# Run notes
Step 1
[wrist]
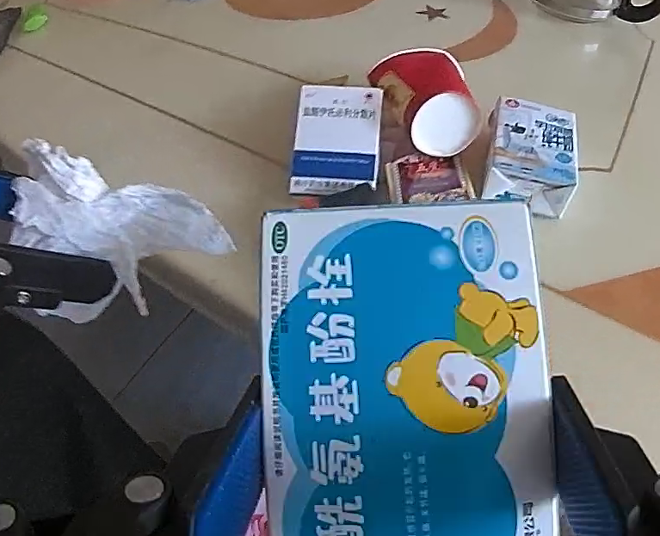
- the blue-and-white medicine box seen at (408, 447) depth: 3.9 in.
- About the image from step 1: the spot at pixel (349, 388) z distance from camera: 4.1 in.
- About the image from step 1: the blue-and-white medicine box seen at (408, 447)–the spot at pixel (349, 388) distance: 0.7 in.
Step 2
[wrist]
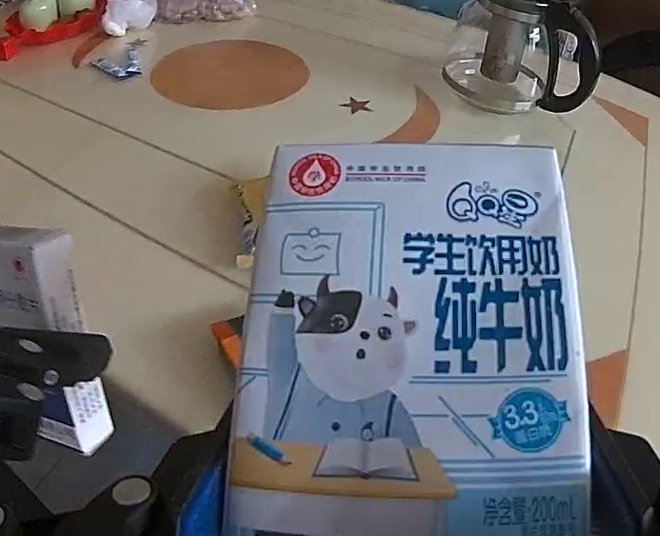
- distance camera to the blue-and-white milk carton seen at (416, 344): 3.6 in.
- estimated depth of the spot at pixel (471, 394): 3.4 in.
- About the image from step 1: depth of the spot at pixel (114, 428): 16.5 in.
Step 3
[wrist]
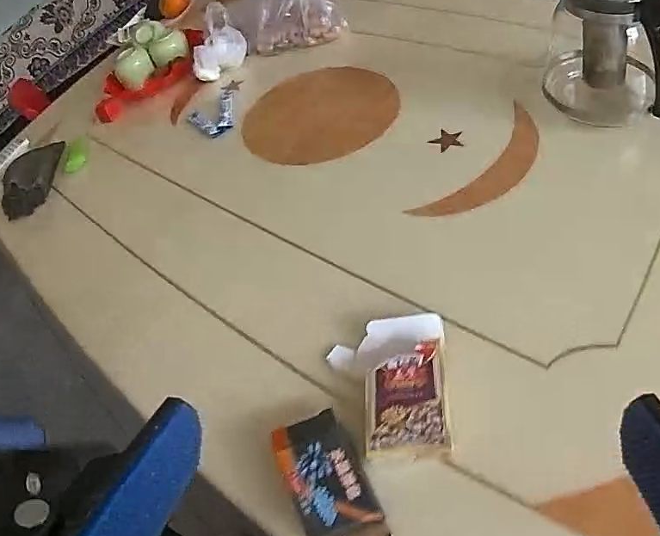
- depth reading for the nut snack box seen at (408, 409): 14.1 in.
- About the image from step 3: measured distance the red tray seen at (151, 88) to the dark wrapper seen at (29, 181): 9.5 in.
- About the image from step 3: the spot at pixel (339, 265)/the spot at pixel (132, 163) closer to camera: The spot at pixel (339, 265).
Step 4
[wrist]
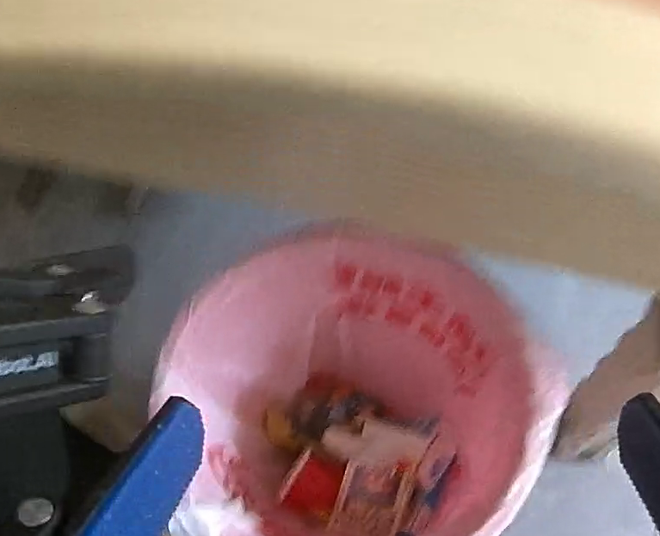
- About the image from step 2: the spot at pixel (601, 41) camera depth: 40.4 in.
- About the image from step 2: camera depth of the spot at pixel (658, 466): 2.9 in.
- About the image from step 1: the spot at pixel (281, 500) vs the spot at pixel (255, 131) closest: The spot at pixel (281, 500).
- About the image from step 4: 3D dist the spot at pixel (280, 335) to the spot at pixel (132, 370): 11.6 in.
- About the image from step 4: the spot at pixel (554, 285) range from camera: 25.6 in.
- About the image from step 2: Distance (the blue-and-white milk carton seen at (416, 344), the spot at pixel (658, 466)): 1.9 in.
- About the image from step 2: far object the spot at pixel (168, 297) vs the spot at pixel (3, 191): The spot at pixel (3, 191).
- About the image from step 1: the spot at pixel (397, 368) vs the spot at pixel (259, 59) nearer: The spot at pixel (397, 368).
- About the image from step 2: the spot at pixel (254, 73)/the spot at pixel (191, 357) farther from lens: The spot at pixel (254, 73).
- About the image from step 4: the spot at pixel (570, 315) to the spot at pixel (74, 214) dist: 29.6 in.
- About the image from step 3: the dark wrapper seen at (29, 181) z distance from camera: 27.6 in.
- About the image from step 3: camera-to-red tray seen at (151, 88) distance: 30.7 in.
